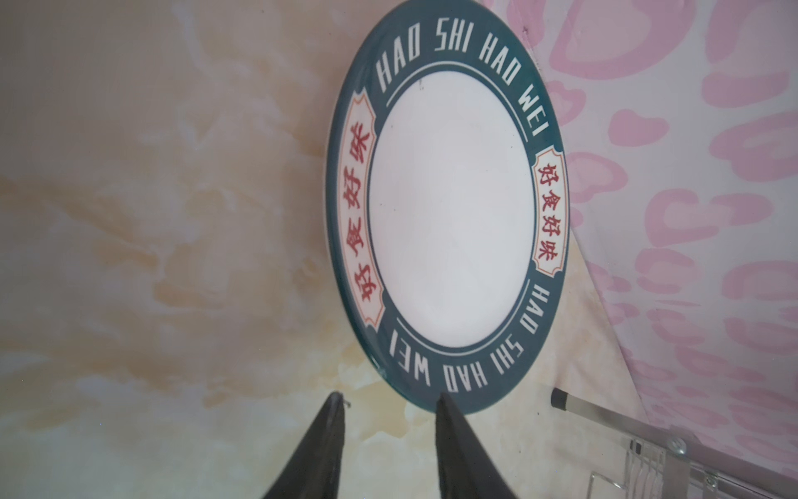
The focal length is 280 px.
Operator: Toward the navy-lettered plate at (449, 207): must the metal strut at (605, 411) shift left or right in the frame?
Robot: Left
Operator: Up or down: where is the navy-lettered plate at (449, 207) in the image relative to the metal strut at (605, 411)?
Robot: Up
